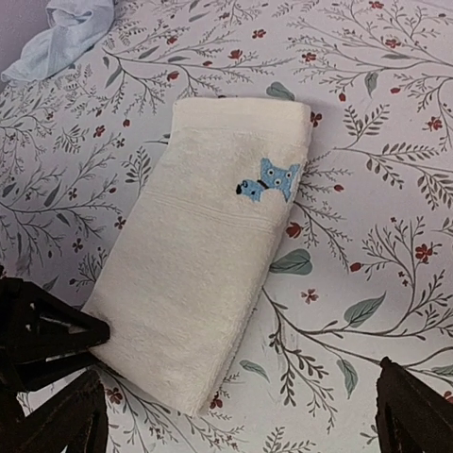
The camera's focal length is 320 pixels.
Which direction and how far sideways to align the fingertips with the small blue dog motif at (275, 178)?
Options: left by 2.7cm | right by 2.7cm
right by 2.7cm
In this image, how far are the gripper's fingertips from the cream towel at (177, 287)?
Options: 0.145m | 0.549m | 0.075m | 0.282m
0.145m
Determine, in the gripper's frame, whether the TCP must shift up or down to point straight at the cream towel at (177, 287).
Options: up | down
down
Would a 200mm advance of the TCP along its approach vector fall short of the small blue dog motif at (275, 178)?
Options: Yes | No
No
